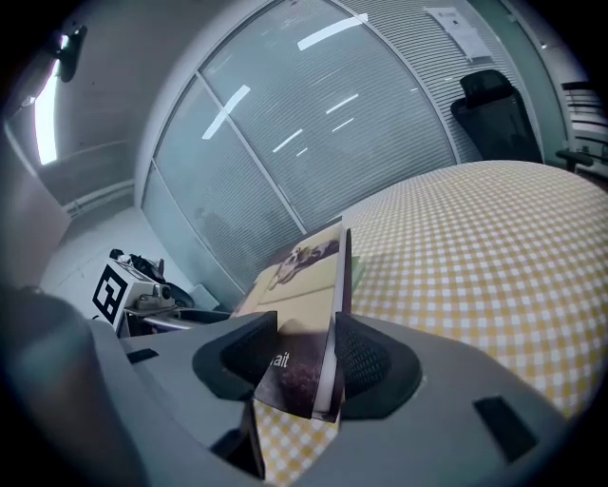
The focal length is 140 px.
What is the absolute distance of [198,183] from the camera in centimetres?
102.3

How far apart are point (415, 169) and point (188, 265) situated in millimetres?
2569

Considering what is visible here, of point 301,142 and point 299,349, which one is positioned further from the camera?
point 301,142

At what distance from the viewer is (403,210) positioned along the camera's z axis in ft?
1.207

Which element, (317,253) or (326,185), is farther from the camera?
(326,185)

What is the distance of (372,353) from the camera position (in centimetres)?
5.7

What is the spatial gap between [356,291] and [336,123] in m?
0.845

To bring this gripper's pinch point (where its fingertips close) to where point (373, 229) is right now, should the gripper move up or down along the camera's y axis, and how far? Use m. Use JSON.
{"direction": "up", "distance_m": 0.091}

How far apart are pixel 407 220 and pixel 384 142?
1.967ft

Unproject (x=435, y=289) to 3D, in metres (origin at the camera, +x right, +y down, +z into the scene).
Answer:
(0.171, 0.061, 0.146)

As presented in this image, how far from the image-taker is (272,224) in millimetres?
1037

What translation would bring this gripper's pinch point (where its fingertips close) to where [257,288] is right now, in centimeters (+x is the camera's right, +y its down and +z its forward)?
(-5.0, 0.1, 5.6)

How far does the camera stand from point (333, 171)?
2.538 feet

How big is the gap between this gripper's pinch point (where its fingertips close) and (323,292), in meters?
0.026

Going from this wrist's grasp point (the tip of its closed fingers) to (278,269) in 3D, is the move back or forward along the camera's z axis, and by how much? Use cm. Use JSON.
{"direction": "forward", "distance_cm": 6.3}

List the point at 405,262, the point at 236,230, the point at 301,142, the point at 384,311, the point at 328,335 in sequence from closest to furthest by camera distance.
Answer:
1. the point at 328,335
2. the point at 384,311
3. the point at 405,262
4. the point at 301,142
5. the point at 236,230

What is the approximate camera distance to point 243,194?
3.204 ft

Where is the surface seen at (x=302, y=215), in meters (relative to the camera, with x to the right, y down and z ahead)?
(-0.019, -0.185, 0.951)

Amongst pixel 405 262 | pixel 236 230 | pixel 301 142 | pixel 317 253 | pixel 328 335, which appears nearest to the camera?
pixel 328 335

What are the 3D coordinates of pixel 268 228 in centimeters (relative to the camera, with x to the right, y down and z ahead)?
(-27.9, -10.8, 106.1)

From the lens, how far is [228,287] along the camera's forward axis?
1597 millimetres

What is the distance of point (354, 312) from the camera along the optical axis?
0.201 metres

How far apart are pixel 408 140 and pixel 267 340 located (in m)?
0.983

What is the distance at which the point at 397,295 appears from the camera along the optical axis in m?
0.179

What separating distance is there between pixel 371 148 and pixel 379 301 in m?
0.803

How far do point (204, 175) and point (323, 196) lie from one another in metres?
0.982

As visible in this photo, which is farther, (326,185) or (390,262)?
(326,185)
